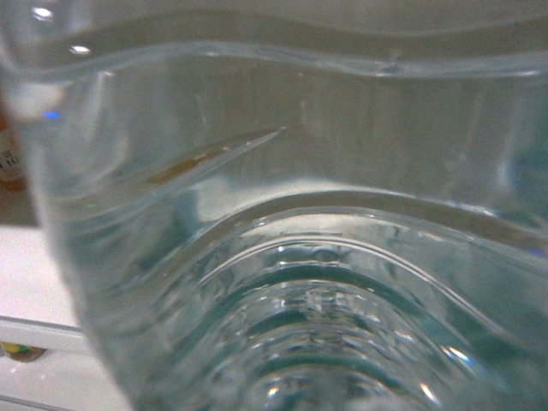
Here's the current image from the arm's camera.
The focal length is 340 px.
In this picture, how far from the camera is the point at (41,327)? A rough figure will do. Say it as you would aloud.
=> Thirty-eight centimetres
